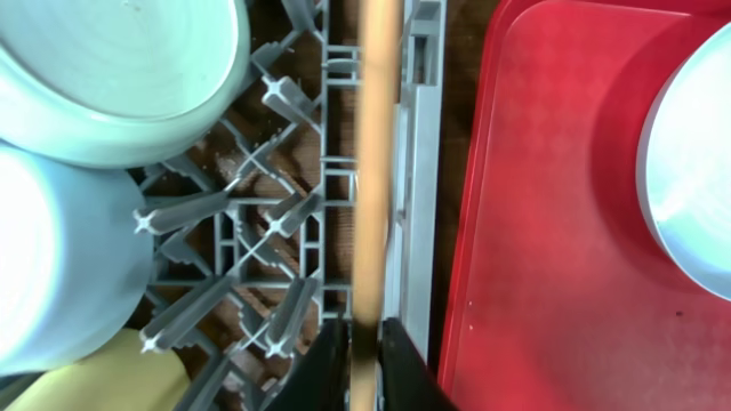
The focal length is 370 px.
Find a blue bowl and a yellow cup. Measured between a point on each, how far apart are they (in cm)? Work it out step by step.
Blue bowl: pixel (57, 263), depth ~ 14.5 cm
Yellow cup: pixel (126, 383), depth ~ 18.0 cm
Gap in the image plane ~ 6.5 cm
Depth gap = 18.0 - 14.5 = 3.5 cm
Total distance = sqrt(gap in the image plane**2 + depth gap**2) = sqrt(6.5**2 + 3.5**2) = 7.4 cm
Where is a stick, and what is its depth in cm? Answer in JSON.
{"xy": [377, 171], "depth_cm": 7.7}
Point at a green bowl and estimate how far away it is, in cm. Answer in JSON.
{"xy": [126, 69], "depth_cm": 13.3}
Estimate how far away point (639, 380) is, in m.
0.256
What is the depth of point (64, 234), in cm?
14.8
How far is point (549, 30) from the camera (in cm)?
22.6
